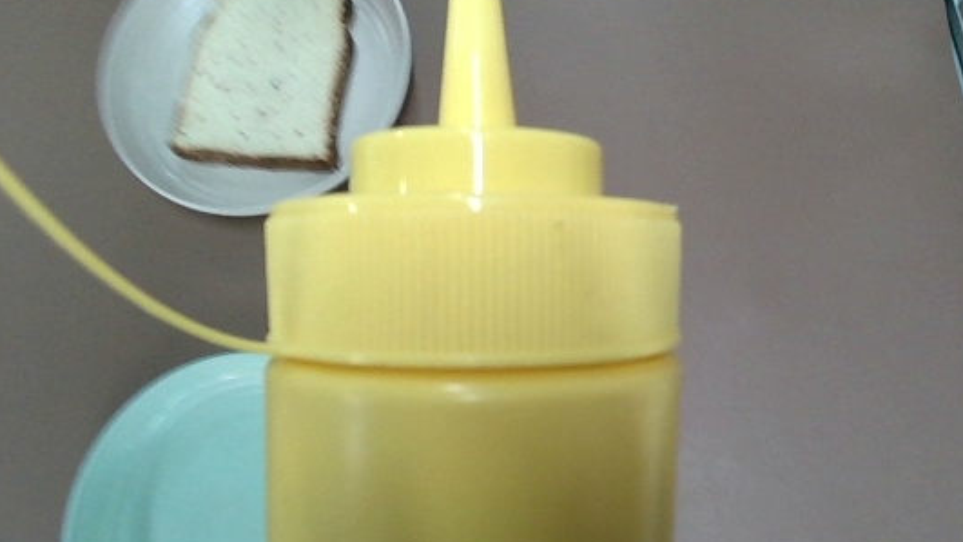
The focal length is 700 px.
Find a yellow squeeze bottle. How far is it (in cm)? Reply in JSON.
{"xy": [472, 385], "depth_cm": 7.9}
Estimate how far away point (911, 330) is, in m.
0.404
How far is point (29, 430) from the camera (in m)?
0.423
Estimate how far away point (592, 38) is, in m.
0.452
